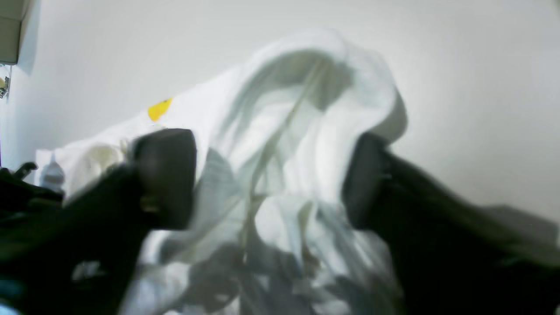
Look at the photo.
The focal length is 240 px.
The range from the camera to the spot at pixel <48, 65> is 0.331 m.
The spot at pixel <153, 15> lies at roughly 0.194 m from the camera.
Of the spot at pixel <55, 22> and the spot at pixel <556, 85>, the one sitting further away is the spot at pixel <55, 22>.
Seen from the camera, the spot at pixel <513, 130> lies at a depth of 0.082 m.
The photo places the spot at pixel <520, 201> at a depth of 0.081 m.
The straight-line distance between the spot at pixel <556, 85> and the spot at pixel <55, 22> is 0.483 m.
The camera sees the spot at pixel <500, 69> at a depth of 0.083 m.
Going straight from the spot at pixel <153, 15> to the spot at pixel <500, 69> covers 0.229 m.
